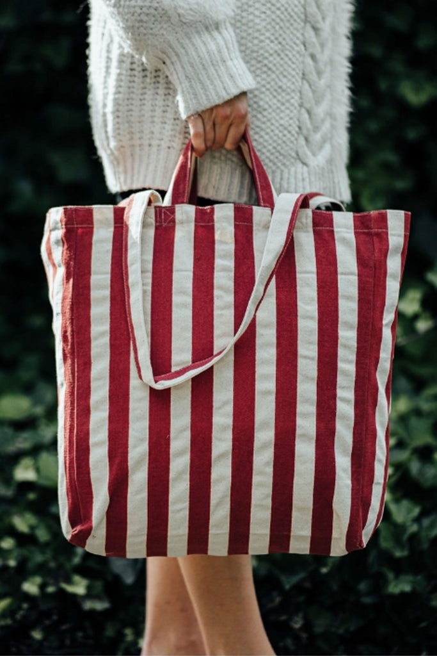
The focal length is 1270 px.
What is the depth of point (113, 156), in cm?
165.9
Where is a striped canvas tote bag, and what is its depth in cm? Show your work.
Location: (222, 372)
Edges: (209, 552), (248, 139)
Apparent size = √((248 − 209)² + (552 − 139)²) = 415 px
Actual size ≈ 49.0 cm
Depth = focal length × actual size ÷ apparent size = 1270 × 49.0 ÷ 415 = 150.0 cm
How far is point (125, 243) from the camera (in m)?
1.507
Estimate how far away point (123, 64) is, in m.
1.595
